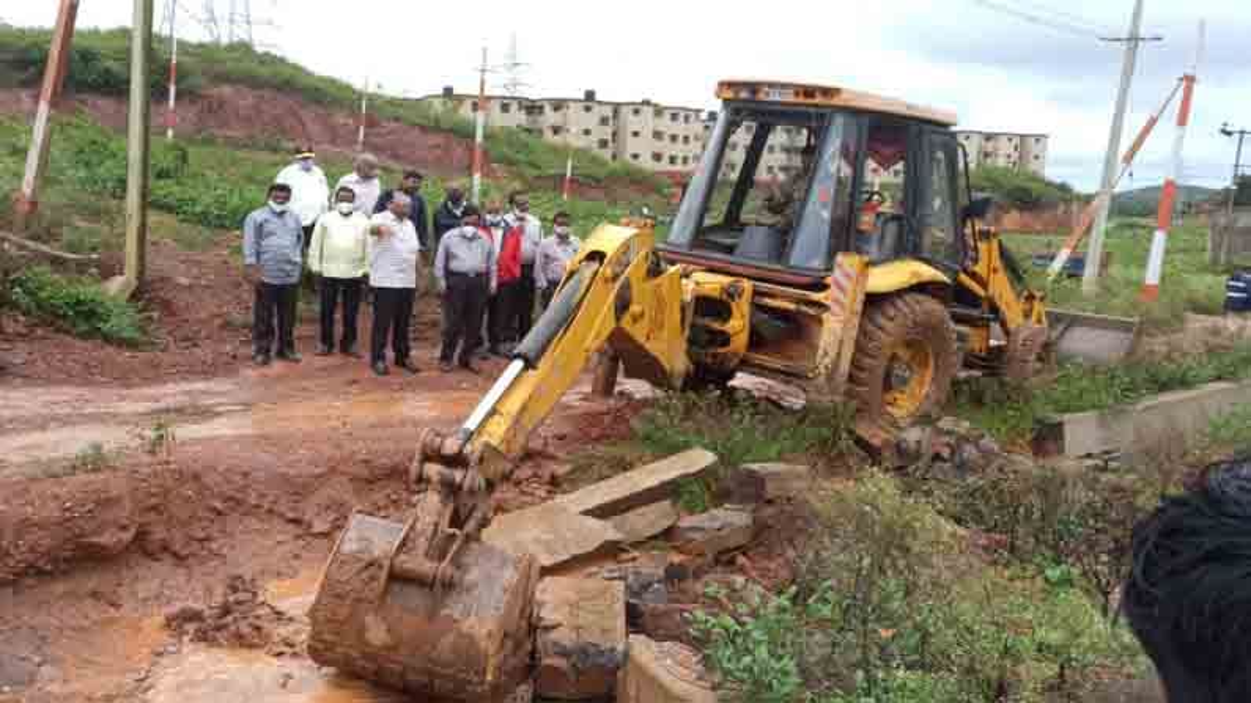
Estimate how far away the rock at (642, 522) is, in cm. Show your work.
Endpoints: (616, 533), (678, 509)
Physical span ~ 36.6 cm
Span in the image = sqrt((678 - 616)**2 + (533 - 509)**2) = 66 px
Focal length ~ 1190 px
Depth = focal length * physical span / span in the image = 1190 * 36.6 / 66 = 659.9 cm
